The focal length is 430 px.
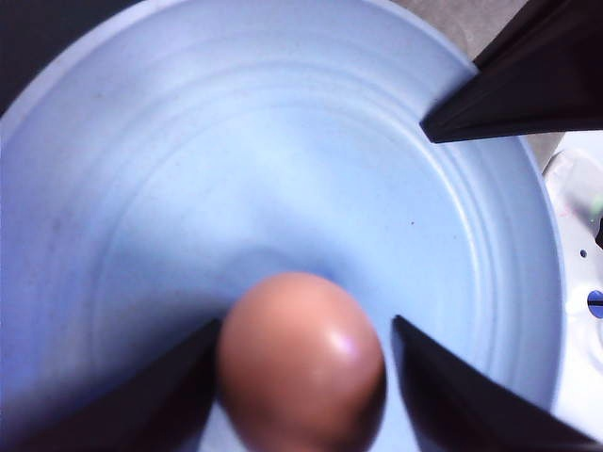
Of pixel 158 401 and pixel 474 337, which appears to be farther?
pixel 474 337

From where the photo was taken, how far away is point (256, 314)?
0.108 meters

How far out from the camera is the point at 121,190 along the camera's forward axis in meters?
0.126

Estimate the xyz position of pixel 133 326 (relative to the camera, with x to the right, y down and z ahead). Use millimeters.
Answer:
(-52, 29, 124)

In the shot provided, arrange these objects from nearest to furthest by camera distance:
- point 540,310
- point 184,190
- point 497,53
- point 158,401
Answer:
point 158,401 < point 184,190 < point 497,53 < point 540,310

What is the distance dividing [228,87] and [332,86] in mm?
39

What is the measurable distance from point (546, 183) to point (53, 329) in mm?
326

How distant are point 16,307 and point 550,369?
18.4 centimetres

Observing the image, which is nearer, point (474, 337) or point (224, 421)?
point (224, 421)

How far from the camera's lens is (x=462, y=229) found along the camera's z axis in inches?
7.03

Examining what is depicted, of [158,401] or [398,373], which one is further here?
[398,373]

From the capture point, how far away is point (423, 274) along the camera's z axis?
6.68 inches

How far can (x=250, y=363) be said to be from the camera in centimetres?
10.2

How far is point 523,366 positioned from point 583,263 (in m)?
0.183

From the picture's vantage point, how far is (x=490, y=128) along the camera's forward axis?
161 mm

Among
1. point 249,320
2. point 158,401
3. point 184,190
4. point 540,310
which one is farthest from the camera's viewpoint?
point 540,310

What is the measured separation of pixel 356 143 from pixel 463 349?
0.092m

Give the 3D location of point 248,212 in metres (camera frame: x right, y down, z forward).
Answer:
(-0.022, -0.004, 0.143)

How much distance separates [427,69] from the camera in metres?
0.161

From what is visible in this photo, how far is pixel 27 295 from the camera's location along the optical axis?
106 millimetres

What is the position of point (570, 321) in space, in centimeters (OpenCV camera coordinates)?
(17.8, 6.7, 29.8)

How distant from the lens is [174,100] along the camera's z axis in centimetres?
13.0

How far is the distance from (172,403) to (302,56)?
11.4cm
